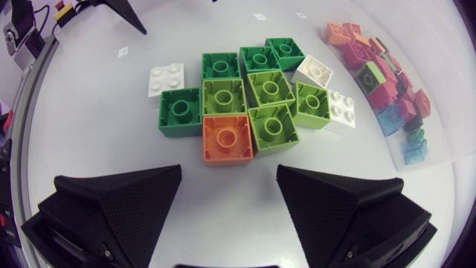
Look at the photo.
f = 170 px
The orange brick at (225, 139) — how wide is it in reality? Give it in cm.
It measures about 3.2 cm.
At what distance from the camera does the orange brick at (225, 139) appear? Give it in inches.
About 4.6 in from the camera.
